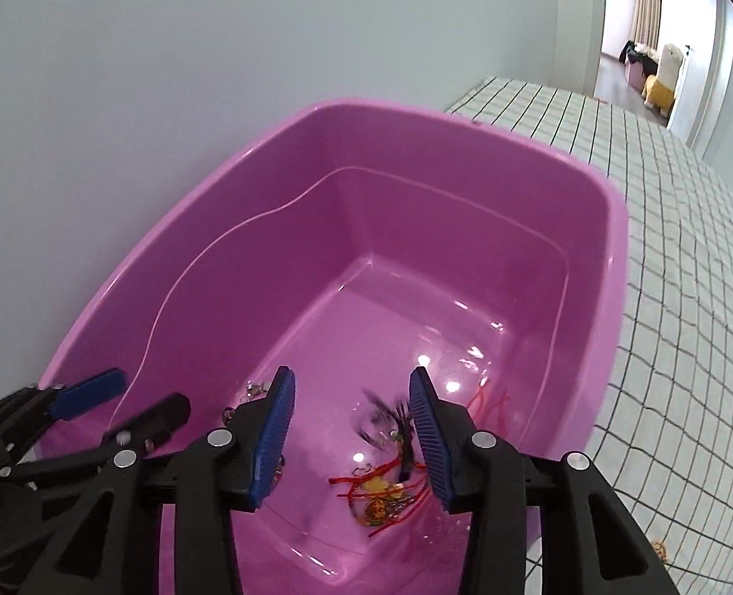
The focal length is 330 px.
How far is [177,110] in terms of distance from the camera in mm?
188

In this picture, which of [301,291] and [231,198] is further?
[301,291]

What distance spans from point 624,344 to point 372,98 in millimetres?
417

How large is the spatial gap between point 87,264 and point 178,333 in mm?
98

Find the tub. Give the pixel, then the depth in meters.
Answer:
(403,155), 0.235 meters

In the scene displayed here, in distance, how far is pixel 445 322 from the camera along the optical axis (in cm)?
31.0

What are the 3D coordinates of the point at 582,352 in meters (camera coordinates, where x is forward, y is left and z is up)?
(0.106, -0.085, -0.021)

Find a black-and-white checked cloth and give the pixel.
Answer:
[666, 260]

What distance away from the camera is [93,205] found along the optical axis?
0.17 metres

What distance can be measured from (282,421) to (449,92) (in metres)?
0.61

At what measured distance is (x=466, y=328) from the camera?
0.994 ft

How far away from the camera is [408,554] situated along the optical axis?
0.20 meters

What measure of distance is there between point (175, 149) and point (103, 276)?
0.388 ft

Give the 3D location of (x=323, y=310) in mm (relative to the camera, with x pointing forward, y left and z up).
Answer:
(335, 44, -14)

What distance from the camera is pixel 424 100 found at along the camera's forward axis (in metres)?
0.46

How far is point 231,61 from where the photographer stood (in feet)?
0.65

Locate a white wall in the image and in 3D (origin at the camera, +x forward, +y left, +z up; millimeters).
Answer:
(139, 76), at (146, 157, 159)

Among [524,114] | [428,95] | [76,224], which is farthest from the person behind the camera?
[524,114]

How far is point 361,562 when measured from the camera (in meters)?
0.20

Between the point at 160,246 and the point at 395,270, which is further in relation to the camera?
the point at 395,270
